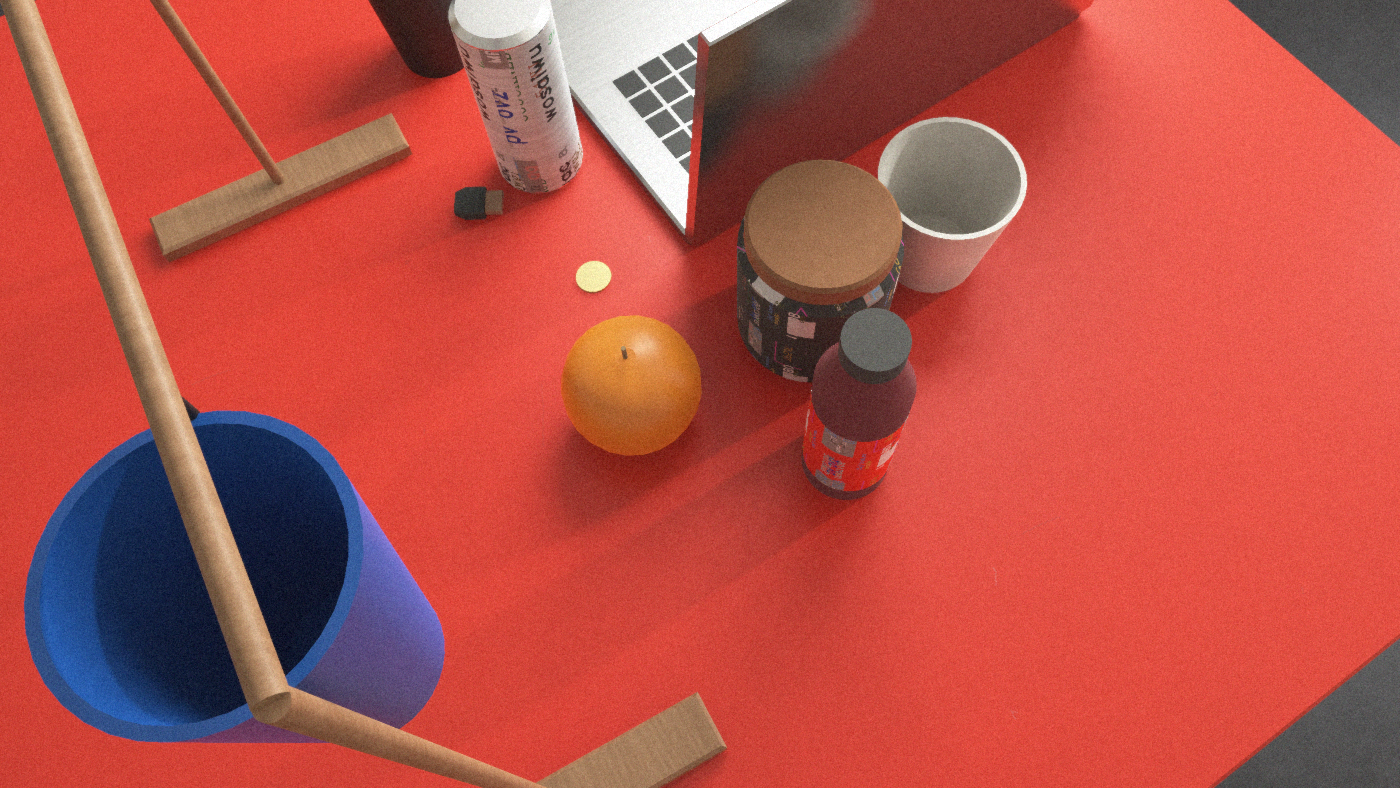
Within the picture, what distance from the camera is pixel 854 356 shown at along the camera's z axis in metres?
0.44

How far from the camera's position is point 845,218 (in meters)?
0.52

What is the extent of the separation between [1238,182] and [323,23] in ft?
1.97

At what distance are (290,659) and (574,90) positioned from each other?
0.46m

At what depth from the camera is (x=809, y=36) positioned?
490mm

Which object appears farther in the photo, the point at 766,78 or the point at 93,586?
the point at 766,78

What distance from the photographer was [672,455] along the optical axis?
1.914 feet

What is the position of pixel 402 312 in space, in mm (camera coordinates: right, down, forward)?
(-176, -48, 626)

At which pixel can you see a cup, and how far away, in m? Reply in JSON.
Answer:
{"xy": [156, 614], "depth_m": 0.247}

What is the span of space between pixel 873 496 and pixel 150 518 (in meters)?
0.40

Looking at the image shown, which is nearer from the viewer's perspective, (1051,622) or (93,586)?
(93,586)

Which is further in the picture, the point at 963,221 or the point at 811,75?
the point at 963,221

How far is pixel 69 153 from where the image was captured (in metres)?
0.23

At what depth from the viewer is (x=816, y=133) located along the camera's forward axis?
595 mm

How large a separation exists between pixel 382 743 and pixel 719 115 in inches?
13.79

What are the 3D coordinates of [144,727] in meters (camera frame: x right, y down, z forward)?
(-0.105, 0.063, 0.199)

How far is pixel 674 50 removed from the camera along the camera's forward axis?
0.68 m

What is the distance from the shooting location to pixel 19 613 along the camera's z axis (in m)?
0.56

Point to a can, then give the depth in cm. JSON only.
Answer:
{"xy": [520, 89], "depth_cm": 56.5}
